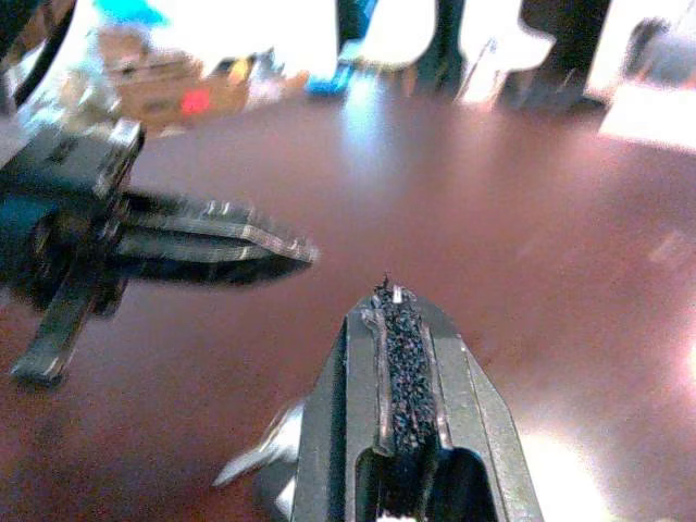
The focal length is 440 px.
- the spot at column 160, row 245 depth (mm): 142
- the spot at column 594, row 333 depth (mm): 245
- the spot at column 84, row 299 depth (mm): 130
